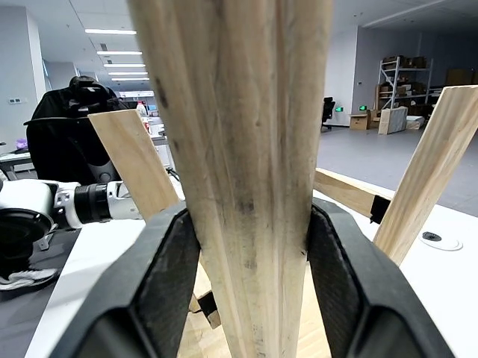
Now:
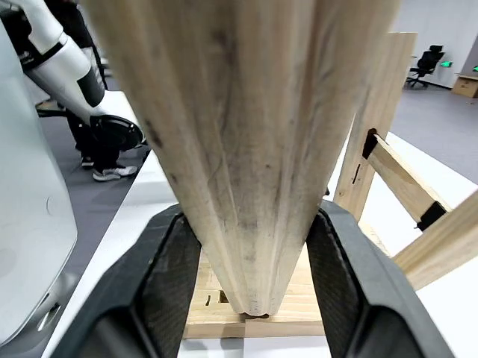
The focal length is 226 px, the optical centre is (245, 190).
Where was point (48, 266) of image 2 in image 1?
out of view
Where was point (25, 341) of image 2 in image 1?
out of view
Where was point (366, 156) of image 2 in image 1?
hidden
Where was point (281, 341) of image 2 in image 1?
out of view
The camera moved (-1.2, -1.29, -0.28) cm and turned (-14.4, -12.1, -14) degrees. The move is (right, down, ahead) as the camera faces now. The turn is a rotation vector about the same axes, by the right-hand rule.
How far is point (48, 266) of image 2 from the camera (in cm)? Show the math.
Match in image 1: out of view, so can't triangulate
Estimated depth: about 22.0 cm
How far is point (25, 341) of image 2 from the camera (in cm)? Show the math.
Match in image 1: out of view, so can't triangulate
Estimated depth: about 22.2 cm
